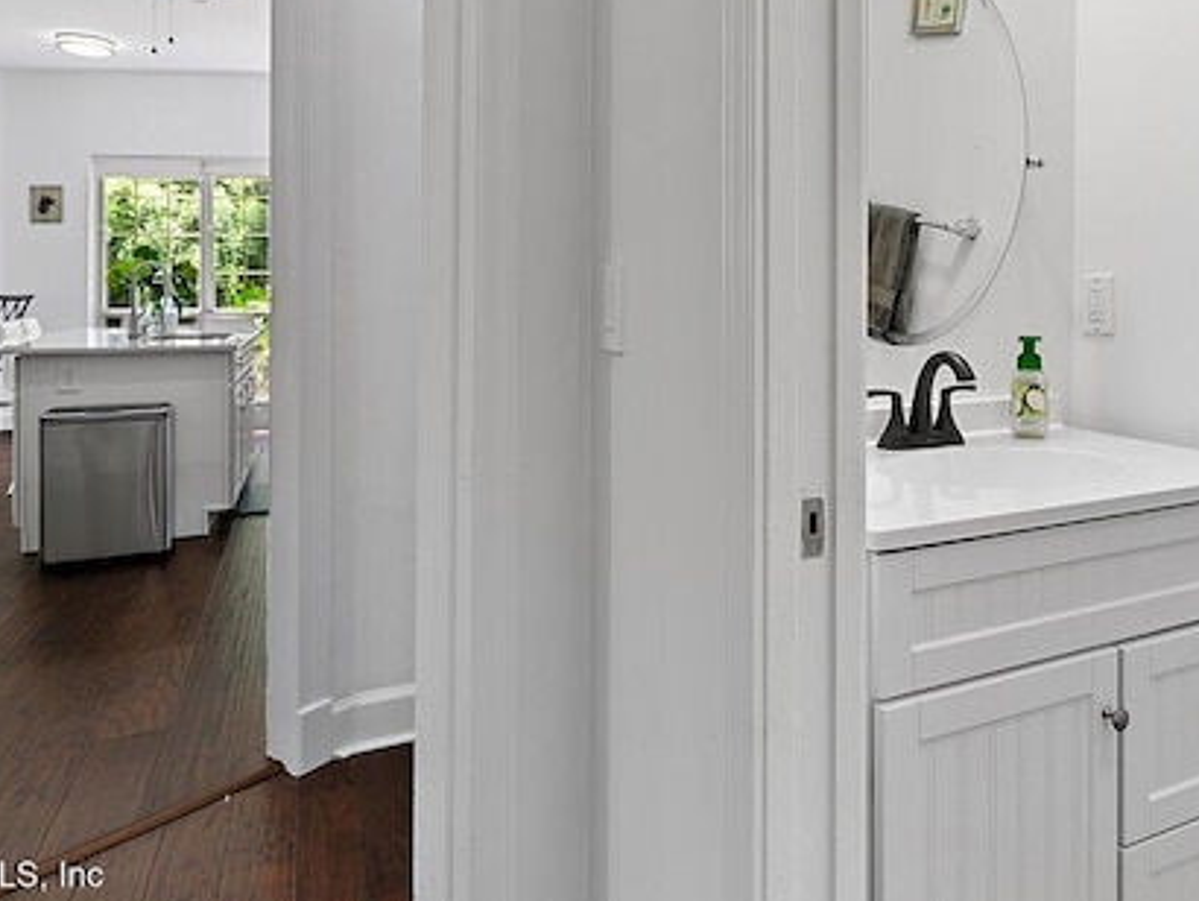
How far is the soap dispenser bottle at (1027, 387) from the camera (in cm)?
200.0
